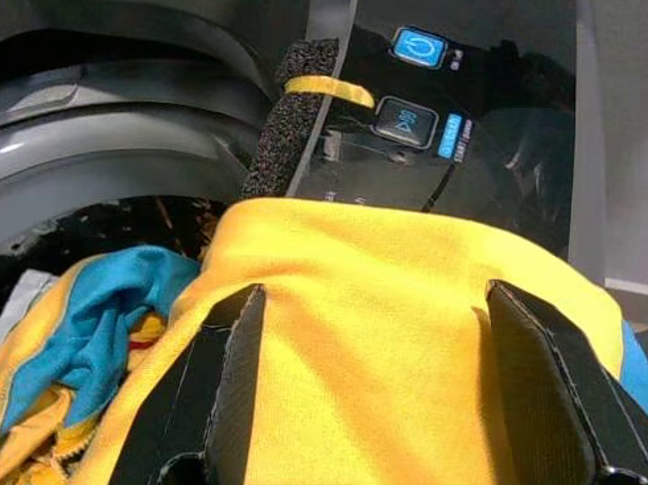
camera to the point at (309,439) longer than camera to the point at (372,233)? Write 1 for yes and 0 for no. 0
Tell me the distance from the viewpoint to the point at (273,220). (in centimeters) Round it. 14 cm
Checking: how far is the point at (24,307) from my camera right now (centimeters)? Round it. 41 cm
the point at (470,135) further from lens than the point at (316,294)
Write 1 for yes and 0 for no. 1
